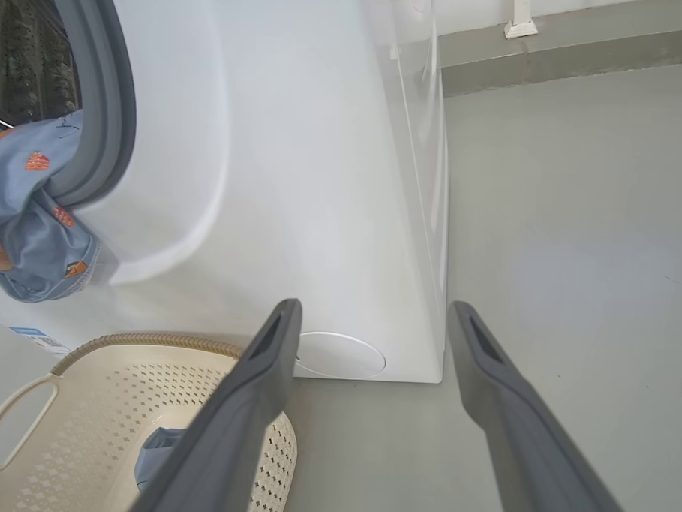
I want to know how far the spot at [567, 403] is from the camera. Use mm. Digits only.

365

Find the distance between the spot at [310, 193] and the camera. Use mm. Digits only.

225

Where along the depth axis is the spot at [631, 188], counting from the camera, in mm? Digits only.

520

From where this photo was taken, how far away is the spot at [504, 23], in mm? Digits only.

841

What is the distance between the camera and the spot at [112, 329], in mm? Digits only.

447

